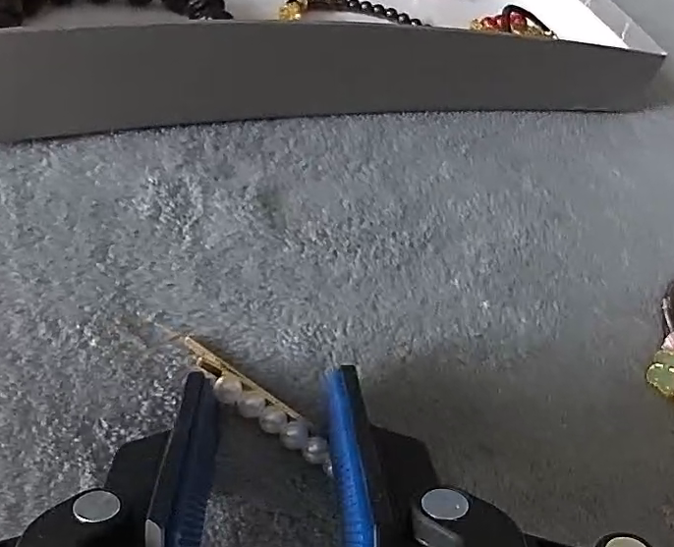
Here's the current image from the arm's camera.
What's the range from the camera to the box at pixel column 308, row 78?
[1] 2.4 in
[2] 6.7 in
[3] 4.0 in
2

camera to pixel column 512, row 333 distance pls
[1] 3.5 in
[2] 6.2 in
2

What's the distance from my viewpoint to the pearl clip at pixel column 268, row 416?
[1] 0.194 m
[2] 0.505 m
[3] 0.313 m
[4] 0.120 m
4

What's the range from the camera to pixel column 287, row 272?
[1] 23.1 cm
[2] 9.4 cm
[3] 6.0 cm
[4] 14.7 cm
4

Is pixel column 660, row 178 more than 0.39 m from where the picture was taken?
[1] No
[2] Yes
1

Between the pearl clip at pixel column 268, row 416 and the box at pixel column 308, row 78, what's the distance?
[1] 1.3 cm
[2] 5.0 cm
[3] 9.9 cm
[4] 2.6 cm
3

